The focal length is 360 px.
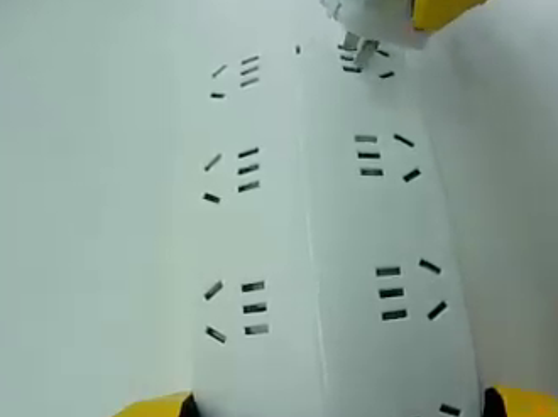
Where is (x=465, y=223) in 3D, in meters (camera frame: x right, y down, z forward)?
(0.074, 0.006, 0.130)

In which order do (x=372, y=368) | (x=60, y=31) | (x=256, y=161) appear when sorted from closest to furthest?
(x=372, y=368), (x=256, y=161), (x=60, y=31)

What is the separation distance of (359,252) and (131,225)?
0.342 ft

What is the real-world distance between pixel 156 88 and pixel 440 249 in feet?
0.54

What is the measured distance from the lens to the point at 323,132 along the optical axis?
0.399ft

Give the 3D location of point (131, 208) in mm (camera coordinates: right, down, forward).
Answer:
(-69, -1, 158)

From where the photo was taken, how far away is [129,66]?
0.646 feet

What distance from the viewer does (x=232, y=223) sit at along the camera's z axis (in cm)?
11.7

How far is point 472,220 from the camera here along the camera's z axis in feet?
0.42

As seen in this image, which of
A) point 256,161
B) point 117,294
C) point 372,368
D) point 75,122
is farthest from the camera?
point 75,122

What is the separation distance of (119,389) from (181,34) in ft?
0.64

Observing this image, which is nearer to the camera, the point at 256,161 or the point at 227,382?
the point at 227,382

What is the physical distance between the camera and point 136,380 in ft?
0.42

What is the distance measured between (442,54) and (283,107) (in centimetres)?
10.1

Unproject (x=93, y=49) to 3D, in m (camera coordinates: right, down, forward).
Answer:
(-0.136, -0.114, 0.214)

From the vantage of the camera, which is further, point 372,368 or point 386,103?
point 386,103

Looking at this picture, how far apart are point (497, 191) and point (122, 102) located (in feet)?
0.65

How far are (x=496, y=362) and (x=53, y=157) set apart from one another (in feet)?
0.81

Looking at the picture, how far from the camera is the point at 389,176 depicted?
11.5cm

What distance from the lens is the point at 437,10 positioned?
0.09 meters

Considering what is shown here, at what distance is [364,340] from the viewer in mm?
96

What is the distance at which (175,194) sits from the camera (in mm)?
156

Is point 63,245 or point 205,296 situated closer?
point 205,296
